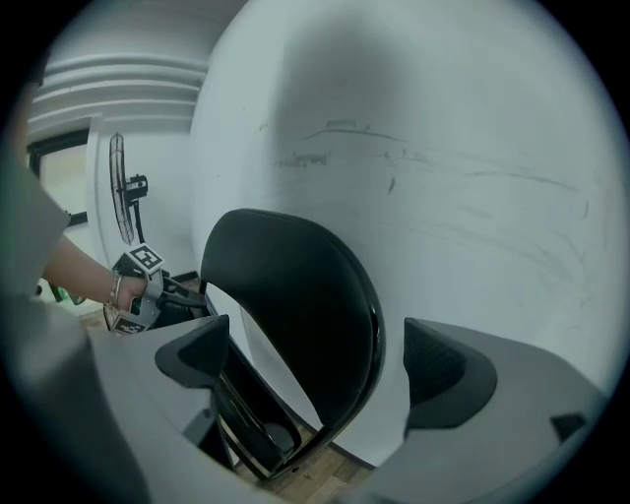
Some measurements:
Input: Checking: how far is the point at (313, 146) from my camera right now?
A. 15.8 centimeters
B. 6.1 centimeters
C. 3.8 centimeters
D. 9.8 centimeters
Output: A
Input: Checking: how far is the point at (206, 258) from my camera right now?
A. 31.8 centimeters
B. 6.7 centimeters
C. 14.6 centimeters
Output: A
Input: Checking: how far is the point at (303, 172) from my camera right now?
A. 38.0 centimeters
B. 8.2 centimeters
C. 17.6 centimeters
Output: C
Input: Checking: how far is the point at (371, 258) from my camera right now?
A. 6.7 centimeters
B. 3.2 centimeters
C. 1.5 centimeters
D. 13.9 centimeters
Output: D
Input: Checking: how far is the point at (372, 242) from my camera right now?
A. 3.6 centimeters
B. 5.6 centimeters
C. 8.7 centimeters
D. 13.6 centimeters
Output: D
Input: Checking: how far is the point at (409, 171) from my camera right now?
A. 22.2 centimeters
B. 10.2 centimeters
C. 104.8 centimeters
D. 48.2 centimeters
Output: B
